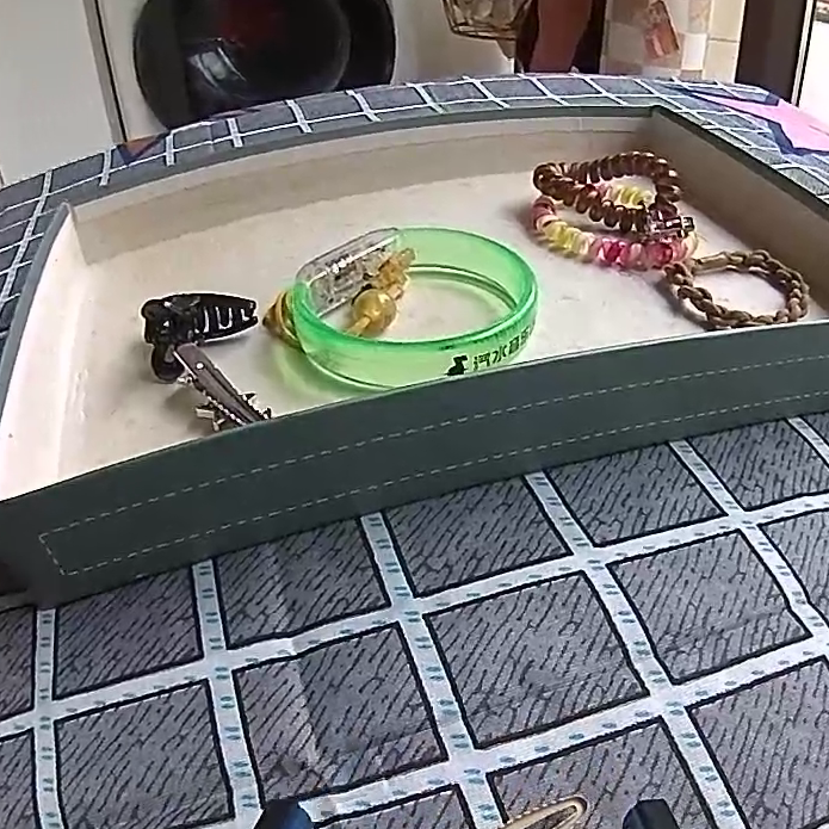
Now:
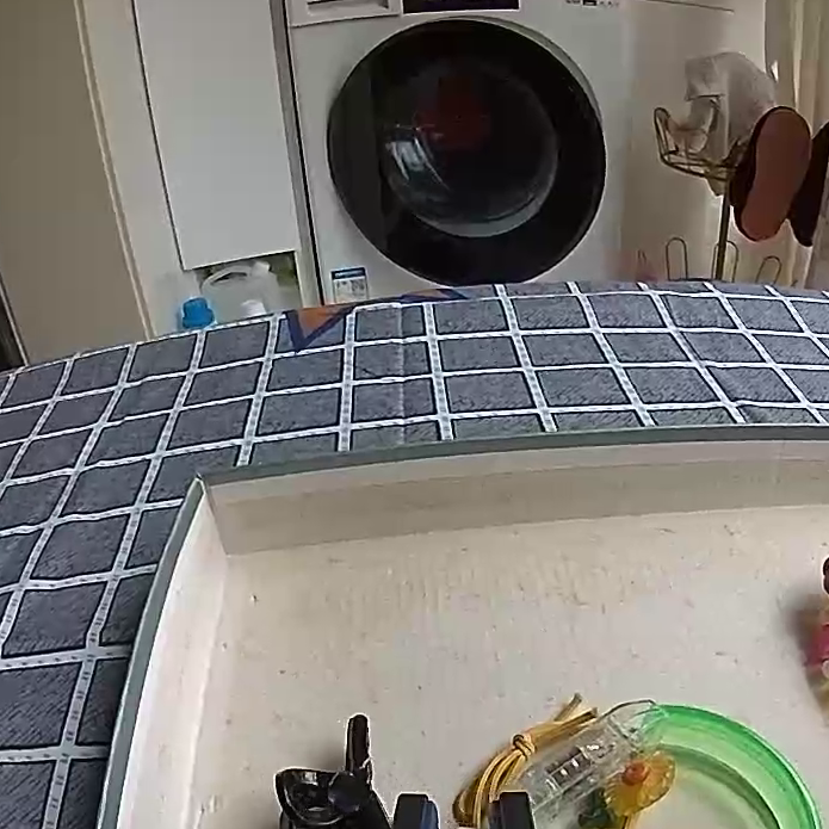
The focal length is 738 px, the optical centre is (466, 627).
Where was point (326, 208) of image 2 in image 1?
[136, 116]
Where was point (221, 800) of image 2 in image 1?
[92, 369]
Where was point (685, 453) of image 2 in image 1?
[423, 135]
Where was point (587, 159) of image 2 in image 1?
[378, 40]
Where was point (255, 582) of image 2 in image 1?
[109, 270]
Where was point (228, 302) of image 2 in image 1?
hidden
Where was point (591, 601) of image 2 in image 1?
[360, 225]
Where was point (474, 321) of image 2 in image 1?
[269, 121]
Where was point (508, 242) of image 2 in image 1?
hidden
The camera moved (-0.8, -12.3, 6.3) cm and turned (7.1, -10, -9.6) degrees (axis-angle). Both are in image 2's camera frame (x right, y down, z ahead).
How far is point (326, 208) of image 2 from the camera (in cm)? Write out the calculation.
Same point in image 1: (136, 116)
Lens distortion: too large to triangulate
Estimated depth ≈ 117.4 cm
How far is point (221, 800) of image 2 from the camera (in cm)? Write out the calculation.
Same point in image 1: (92, 369)
Lens distortion: too large to triangulate
Estimated depth ≈ 18.4 cm
